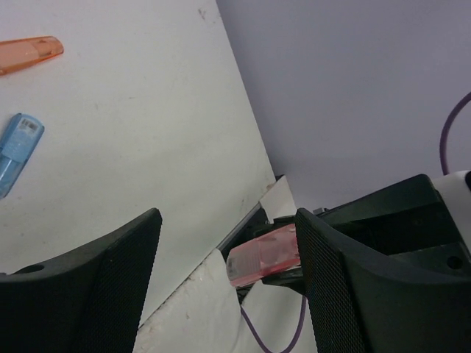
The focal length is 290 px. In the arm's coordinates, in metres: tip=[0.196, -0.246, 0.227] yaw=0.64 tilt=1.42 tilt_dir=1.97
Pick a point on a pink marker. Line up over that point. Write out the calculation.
Pink marker: at (265, 256)
Spot straight below the gripper: (23, 263)
Offset right in the picture ≈ 0.036 m
Offset up in the picture ≈ -0.010 m (measured parallel to the ground, though from here the point appears above the landing spot)
Picture right, in the arm's axes = (cos(yaw), sin(yaw)) = (cos(0.64), sin(0.64)) = (0.802, 0.597)
Picture up, in the arm's axes = (-sin(yaw), cos(yaw)) = (-0.597, 0.802)
Move = offset right × picture right + offset up × picture up = 0.036 × (0.802, 0.597) + (-0.010) × (-0.597, 0.802) = (0.035, 0.013) m
Goal = tip + move = (0.196, -0.246) + (0.035, 0.013) = (0.231, -0.233) m
Distance to move = √(0.035² + 0.013²) = 0.037 m
Lined up to begin with (within 0.02 m)? 0.037 ≥ 0.02, so no
